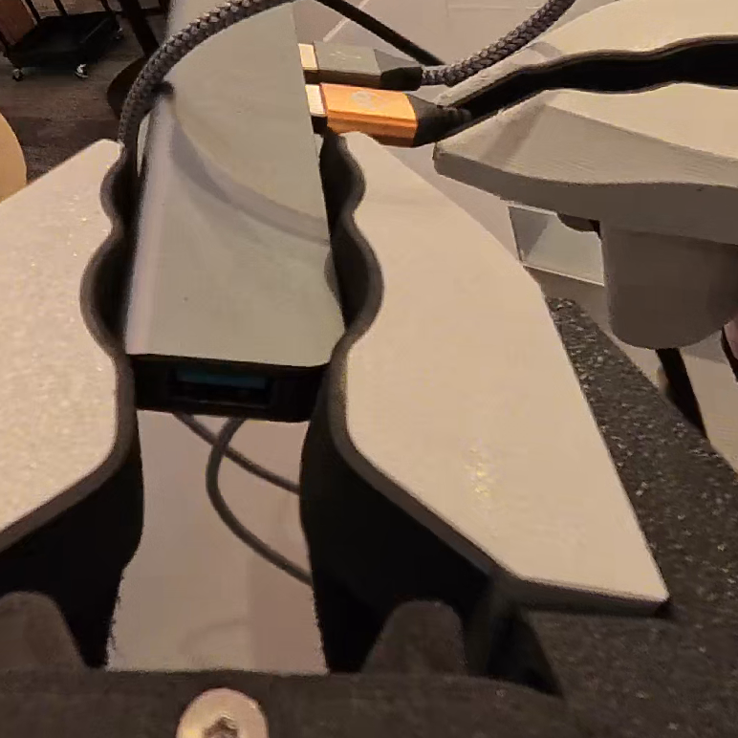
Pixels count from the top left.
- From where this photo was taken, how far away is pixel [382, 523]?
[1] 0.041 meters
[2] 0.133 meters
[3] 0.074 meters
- 3
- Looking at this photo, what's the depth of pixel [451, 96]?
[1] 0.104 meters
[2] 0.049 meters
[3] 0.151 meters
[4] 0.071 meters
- 3
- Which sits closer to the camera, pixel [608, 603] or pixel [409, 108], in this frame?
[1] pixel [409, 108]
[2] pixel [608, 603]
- 2
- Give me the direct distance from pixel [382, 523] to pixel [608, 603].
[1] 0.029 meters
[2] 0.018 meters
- 2
